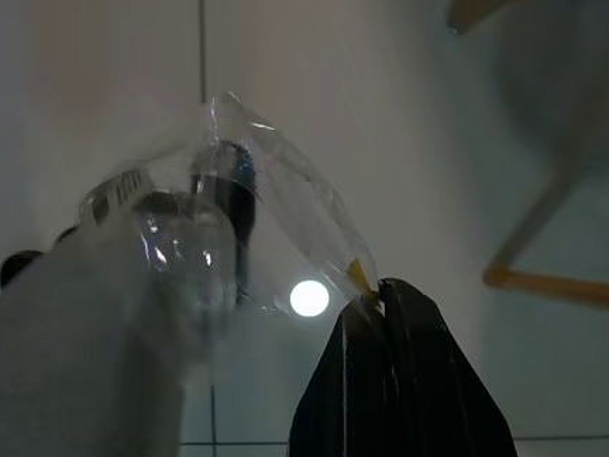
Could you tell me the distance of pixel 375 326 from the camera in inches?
3.53

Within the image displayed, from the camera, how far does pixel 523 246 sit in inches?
26.61

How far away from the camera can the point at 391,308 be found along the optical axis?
3.68 inches

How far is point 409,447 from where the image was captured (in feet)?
0.232

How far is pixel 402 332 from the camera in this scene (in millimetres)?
85

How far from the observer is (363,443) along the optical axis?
7.0 cm

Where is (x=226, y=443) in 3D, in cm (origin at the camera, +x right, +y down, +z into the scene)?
(-9.7, 26.7, 71.9)

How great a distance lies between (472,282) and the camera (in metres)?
0.679

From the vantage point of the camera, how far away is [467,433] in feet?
0.231

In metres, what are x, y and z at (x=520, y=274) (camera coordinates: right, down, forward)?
(0.260, 0.055, 0.676)

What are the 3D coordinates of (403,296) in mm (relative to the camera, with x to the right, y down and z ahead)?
(17, 11, 95)

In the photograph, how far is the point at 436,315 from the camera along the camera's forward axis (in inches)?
3.54
